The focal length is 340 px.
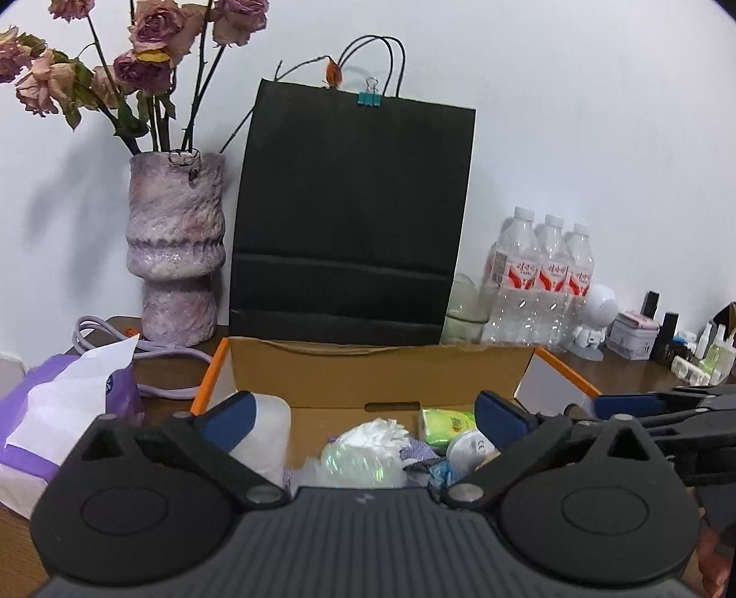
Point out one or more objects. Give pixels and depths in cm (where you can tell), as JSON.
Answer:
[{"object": "cardboard box", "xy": [368, 377], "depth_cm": 31.9}, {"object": "purple tissue pack", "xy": [60, 414]}, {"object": "black paper bag", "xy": [354, 207], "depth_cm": 36.0}]

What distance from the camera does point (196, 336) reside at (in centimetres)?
39.5

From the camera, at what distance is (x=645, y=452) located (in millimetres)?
61

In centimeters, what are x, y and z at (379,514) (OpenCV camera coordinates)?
(0.2, 3.6, 5.4)

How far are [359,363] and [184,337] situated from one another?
0.754ft

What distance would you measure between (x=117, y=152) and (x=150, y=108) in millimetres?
194

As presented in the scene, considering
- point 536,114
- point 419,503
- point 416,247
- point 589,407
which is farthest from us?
point 536,114

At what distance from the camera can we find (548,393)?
32.0cm

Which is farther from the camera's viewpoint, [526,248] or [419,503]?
[526,248]

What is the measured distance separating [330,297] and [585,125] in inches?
20.93

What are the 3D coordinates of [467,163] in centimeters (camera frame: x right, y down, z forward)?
(11.2, -16.3, 34.6)

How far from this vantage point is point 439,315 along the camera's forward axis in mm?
405

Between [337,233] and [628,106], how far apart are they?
0.64 metres

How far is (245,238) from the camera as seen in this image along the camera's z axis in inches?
13.70

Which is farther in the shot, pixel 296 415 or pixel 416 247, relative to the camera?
pixel 416 247

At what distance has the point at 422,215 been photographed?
366 millimetres

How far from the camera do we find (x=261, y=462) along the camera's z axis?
0.484ft

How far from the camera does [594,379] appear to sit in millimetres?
442
